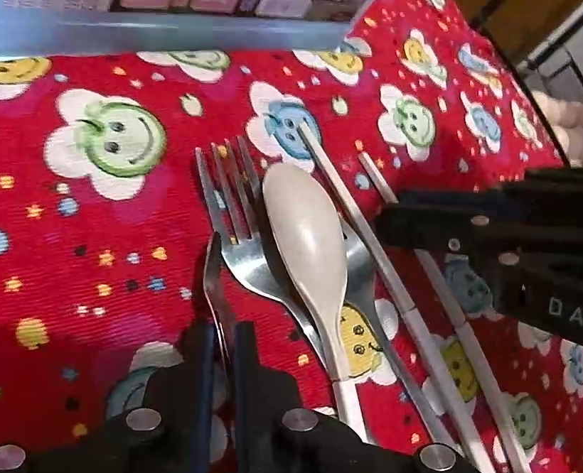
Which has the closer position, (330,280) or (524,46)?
(330,280)

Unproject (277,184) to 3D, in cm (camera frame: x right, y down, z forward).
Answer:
(-0.5, -1.8, 15.4)

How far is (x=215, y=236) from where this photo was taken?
143 millimetres

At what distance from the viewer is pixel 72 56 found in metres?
0.140

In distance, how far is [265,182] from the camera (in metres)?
0.154

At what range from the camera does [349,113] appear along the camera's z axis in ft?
0.650

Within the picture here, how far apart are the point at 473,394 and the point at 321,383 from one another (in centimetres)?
8.1

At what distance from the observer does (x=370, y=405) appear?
14.8cm

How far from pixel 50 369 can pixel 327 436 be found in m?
0.079

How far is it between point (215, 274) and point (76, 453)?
77 mm

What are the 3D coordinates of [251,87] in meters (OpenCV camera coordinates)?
(-0.015, -0.060, 0.170)

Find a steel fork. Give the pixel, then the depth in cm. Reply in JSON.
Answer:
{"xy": [236, 209], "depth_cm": 15.0}

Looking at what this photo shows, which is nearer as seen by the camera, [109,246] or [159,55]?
[109,246]

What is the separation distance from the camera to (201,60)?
0.164 m

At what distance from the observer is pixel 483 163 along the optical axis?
0.784 feet

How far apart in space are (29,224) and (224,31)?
4.54 inches

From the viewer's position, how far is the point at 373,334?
0.160 m

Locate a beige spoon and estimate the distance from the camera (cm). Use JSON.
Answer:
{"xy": [311, 240], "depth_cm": 15.0}

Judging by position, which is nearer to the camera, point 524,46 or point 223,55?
point 223,55
